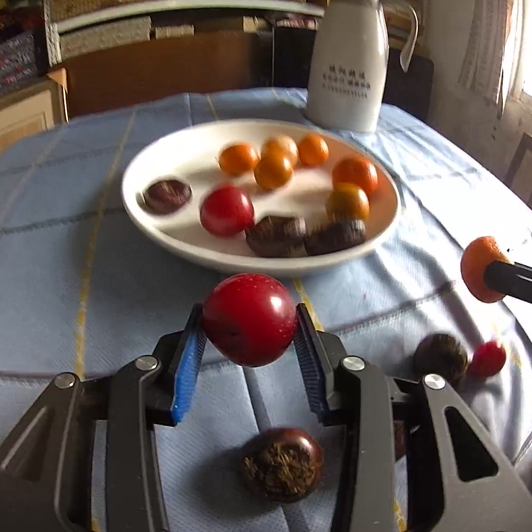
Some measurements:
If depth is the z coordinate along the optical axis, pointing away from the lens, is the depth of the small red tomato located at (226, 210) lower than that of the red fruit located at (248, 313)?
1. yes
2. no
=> 2
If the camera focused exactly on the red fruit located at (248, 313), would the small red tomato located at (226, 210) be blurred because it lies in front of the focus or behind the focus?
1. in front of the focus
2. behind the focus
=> 2
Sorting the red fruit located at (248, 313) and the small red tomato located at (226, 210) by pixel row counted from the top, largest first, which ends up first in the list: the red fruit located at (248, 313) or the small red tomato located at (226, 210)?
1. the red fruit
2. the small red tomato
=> 1
